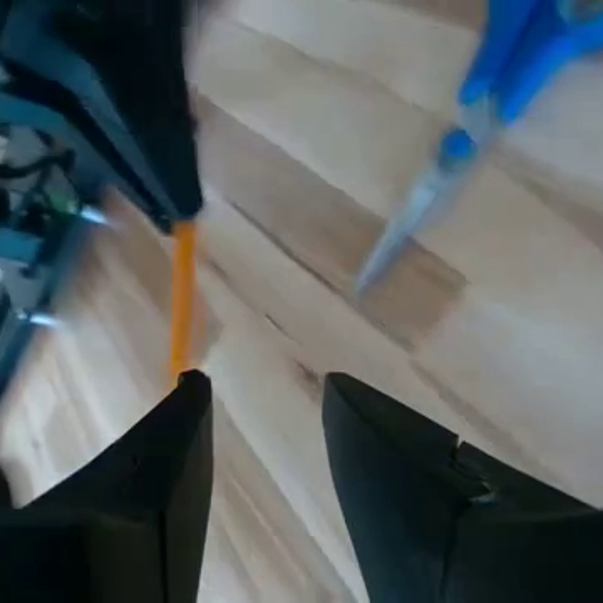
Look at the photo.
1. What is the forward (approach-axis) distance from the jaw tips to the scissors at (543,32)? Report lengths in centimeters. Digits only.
13
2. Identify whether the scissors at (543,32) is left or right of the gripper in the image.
right
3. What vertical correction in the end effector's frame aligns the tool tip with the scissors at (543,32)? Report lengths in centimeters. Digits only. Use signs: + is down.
-8
